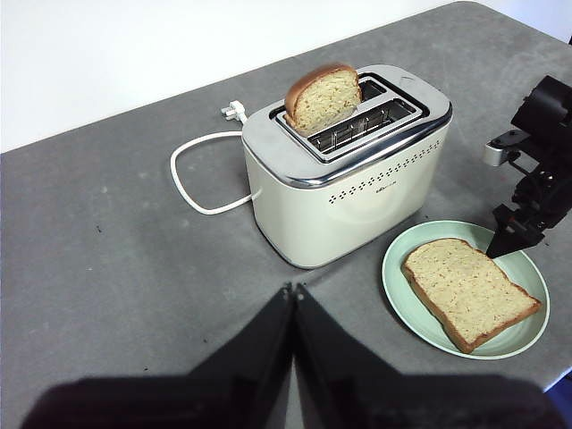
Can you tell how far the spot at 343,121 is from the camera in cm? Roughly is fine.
48cm
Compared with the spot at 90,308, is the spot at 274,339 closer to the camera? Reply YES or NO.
YES
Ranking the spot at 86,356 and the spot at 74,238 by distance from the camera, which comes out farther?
The spot at 74,238
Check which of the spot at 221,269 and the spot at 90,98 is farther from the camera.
The spot at 90,98
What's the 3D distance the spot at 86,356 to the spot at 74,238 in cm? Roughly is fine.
20cm
